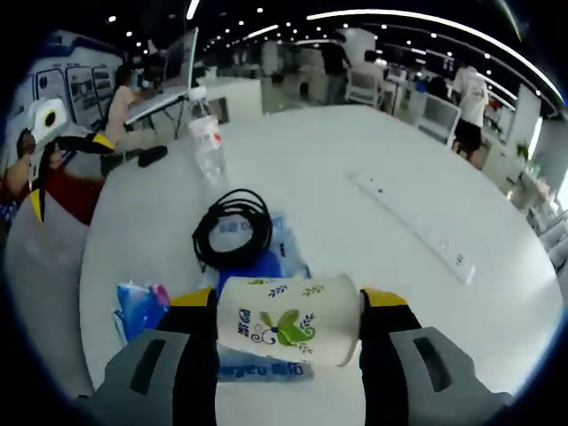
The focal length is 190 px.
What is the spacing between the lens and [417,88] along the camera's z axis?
9.130 feet

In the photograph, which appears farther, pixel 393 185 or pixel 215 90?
pixel 215 90

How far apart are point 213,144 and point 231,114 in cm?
176.7

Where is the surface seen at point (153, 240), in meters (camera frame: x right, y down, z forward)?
(-0.209, 0.049, 0.236)

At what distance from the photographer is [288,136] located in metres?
0.48

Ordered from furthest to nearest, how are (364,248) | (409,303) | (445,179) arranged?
(445,179)
(364,248)
(409,303)

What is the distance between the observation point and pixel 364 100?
2.33m

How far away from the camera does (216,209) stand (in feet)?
0.84

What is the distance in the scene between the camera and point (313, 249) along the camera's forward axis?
0.771 ft

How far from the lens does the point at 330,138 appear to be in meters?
0.48

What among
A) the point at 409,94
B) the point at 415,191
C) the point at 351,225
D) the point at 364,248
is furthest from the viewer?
the point at 409,94

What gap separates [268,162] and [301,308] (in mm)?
333

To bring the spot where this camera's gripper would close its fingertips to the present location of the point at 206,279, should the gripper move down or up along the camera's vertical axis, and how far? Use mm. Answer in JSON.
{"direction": "down", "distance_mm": 25}

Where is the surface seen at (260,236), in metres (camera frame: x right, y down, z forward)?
(-0.033, 0.032, 0.222)

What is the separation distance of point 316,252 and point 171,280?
19.2 cm

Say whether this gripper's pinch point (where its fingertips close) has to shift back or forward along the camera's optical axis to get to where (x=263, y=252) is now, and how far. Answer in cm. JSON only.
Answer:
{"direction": "forward", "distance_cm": 8.1}

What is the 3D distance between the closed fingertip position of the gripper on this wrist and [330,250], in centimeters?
11.5

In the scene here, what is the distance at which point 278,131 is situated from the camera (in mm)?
507

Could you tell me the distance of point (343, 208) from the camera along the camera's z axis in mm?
288

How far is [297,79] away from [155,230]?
192.53 inches

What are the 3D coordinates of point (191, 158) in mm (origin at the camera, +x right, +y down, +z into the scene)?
(-239, -127, 410)

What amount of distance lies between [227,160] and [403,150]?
48.5cm

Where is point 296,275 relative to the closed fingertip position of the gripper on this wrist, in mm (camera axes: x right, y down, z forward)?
(-1, 18, 73)

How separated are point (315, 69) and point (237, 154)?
14.767ft

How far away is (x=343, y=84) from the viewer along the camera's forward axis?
2630 mm

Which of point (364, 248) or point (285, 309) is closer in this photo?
point (285, 309)

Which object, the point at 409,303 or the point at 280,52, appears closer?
the point at 409,303
